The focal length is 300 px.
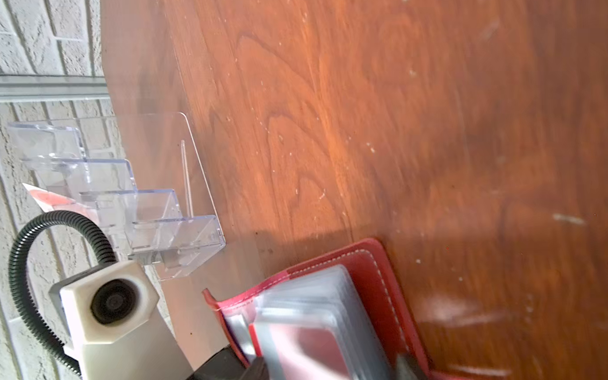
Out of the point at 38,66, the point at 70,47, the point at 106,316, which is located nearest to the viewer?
the point at 106,316

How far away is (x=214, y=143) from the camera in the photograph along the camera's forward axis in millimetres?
205

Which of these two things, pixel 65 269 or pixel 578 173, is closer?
pixel 578 173

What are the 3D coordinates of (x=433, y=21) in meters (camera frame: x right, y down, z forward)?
(0.030, -0.036, 0.067)

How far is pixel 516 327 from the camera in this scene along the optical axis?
0.063m

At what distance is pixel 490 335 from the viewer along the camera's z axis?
0.069 m

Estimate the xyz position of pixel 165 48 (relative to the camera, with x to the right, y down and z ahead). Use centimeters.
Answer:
(-10.9, -10.5, 25.5)

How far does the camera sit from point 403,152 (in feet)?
0.265

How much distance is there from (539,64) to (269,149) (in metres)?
0.110

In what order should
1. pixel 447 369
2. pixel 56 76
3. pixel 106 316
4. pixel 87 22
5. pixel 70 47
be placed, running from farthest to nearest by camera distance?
pixel 56 76 → pixel 70 47 → pixel 87 22 → pixel 106 316 → pixel 447 369

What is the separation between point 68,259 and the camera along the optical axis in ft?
2.184

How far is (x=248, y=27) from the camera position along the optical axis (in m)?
0.138

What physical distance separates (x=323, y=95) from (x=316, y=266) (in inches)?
2.58

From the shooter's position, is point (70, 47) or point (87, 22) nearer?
point (87, 22)

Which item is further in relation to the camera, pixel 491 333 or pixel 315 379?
pixel 315 379

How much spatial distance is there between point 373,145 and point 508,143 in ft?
0.124

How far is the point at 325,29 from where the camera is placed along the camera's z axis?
9.7cm

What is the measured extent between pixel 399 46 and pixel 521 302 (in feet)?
0.211

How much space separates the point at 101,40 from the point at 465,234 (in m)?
0.693

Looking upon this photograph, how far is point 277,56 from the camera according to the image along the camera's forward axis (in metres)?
0.123

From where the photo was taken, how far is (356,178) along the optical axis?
0.098 metres

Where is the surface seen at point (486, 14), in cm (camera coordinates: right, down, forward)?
(3.7, -3.3, 5.8)

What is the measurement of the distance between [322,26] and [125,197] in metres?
0.179
